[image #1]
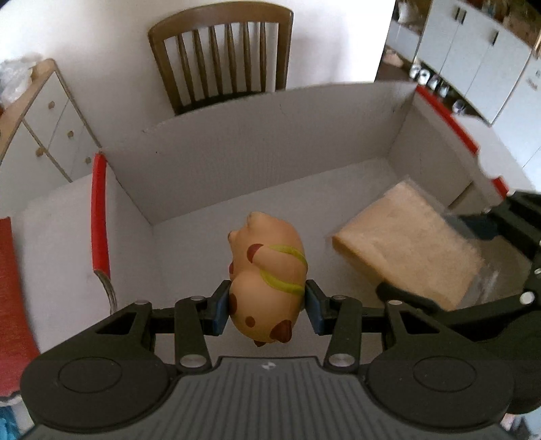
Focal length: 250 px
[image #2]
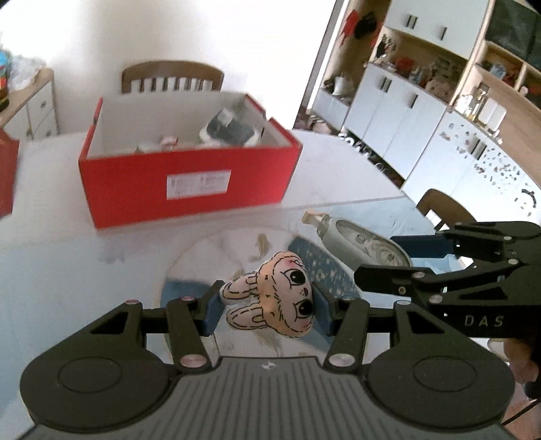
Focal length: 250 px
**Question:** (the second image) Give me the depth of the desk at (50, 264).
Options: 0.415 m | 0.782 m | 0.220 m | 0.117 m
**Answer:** 0.220 m

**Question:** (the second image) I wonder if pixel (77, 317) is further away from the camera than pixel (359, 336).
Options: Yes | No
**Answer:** Yes

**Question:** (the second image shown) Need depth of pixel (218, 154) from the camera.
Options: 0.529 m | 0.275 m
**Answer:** 0.275 m

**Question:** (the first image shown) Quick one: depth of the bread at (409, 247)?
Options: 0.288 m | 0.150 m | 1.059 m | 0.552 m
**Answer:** 0.150 m

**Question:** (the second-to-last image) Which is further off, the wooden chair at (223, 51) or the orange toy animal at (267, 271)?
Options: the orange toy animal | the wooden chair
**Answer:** the wooden chair

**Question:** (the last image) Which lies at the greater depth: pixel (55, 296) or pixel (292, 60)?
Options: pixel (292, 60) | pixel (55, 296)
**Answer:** pixel (292, 60)

